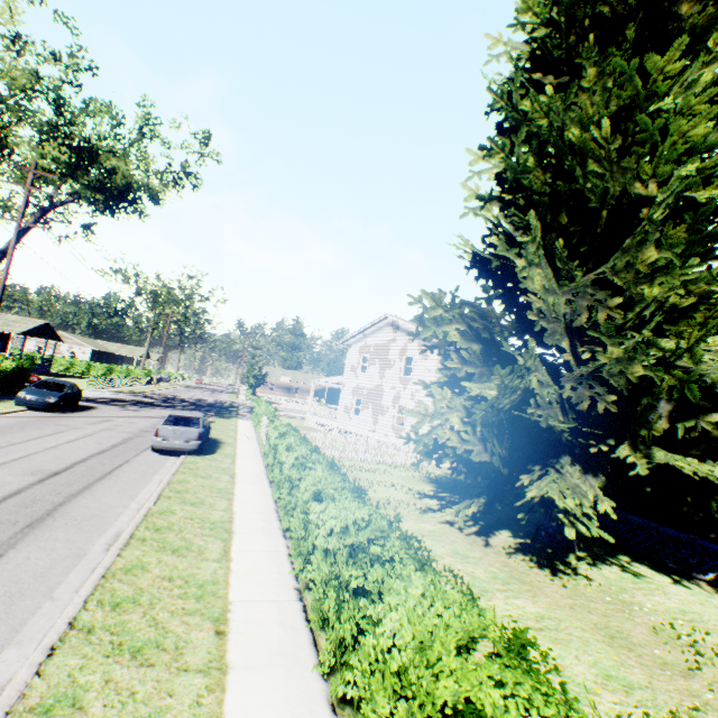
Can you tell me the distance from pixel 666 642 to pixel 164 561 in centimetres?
921

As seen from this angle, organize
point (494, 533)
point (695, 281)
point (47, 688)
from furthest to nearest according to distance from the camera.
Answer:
point (494, 533) > point (695, 281) > point (47, 688)

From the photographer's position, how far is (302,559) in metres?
7.30

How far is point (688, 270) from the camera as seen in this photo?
840 centimetres

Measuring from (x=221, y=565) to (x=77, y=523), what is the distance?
3558 mm

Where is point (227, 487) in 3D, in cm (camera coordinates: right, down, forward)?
(-412, 401, 1122)

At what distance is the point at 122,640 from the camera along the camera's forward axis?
446 cm

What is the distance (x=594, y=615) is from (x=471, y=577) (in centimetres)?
234

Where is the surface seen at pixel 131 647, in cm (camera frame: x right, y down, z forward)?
(-276, 351, 436)

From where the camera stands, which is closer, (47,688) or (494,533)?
(47,688)

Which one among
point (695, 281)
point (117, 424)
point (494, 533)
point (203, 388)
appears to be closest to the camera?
point (695, 281)

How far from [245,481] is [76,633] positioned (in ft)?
25.4

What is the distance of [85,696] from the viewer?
12.0 feet

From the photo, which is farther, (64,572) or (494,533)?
(494,533)

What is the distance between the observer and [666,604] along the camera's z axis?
8.17m

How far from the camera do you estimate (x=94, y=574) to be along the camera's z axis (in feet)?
18.7

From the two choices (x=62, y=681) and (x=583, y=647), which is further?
(x=583, y=647)

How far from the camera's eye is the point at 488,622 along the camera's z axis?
3.37 m

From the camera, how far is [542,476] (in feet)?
31.2

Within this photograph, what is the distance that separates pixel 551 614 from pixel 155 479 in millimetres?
11033

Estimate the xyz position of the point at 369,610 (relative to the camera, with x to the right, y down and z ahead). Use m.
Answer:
(0.11, 2.51, 3.58)

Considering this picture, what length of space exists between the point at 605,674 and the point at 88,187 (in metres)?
27.0

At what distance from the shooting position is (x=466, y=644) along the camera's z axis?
128 inches
